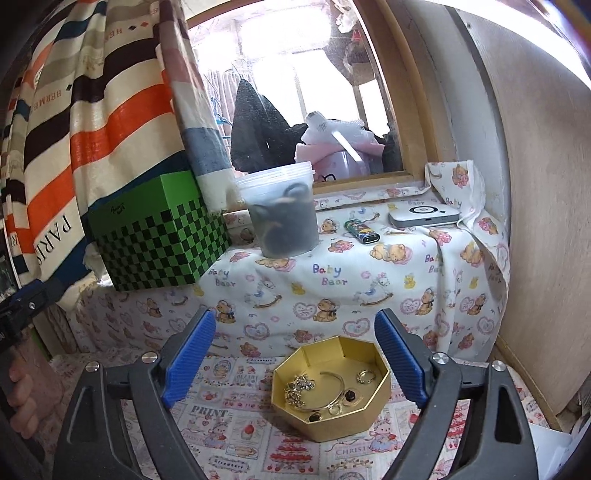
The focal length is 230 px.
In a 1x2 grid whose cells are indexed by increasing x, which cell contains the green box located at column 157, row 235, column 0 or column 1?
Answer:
column 0
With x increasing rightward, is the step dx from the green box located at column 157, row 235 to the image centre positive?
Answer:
yes
